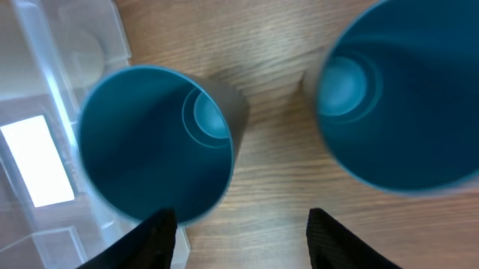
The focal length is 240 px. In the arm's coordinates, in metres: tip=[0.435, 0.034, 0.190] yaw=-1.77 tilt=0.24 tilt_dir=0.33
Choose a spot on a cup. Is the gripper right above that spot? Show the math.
Cup: pixel (163, 118)
Spot straight below the gripper: (259, 127)
Offset right in the image: about -0.086 m
Offset up in the image: about 0.020 m
Image right, in the arm's axes = (cos(yaw), sin(yaw)) = (cos(-1.77), sin(-1.77)) = (-0.198, -0.980)
Image up, in the arm's axes = (-sin(yaw), cos(yaw)) = (0.980, -0.198)
Move = offset right * image right + offset up * image up = -0.086 * (-0.198, -0.980) + 0.020 * (0.980, -0.198) = (0.037, 0.080) m
Target = tip + move = (0.435, 0.034) + (0.037, 0.080) = (0.472, 0.114) m
Length of the move = sqrt(0.037^2 + 0.080^2) = 0.088 m
Lined up (within 0.02 m)? 0.088 >= 0.02, so no
